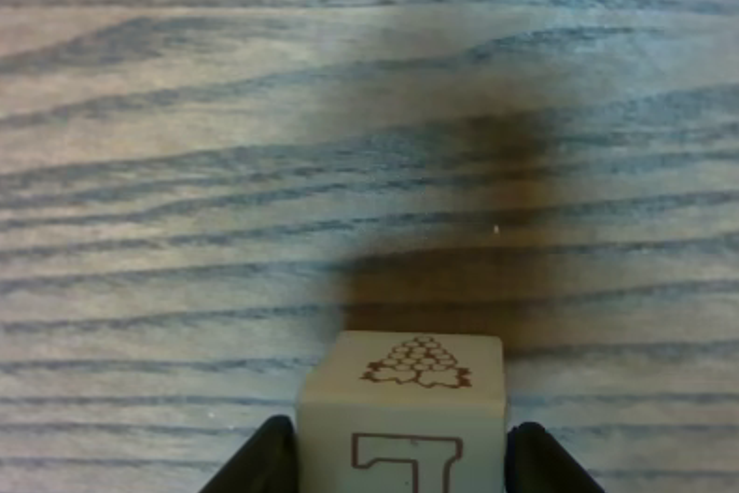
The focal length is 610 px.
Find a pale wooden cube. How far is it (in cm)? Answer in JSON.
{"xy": [402, 402], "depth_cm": 8.5}
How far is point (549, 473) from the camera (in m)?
0.074
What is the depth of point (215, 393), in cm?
12.2
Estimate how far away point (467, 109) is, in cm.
10.8
